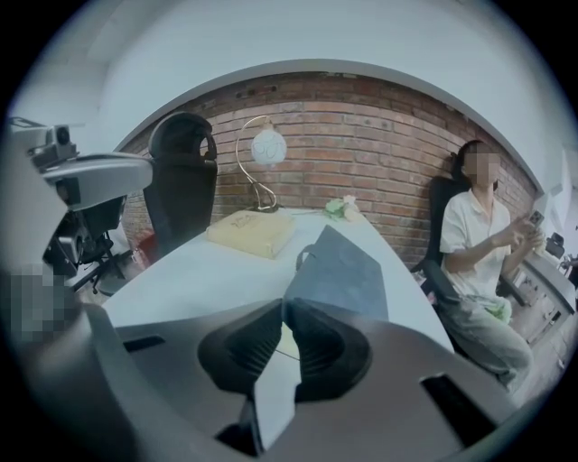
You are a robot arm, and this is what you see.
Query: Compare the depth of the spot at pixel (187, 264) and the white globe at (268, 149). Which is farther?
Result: It would be the white globe at (268, 149).
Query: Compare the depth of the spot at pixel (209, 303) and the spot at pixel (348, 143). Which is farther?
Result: It would be the spot at pixel (348, 143).
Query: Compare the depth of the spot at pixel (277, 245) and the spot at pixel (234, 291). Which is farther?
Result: It would be the spot at pixel (277, 245).
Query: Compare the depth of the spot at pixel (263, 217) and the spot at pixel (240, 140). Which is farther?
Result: It would be the spot at pixel (240, 140).
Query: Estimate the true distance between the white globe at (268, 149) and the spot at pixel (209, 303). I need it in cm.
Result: It's about 46.4 cm.
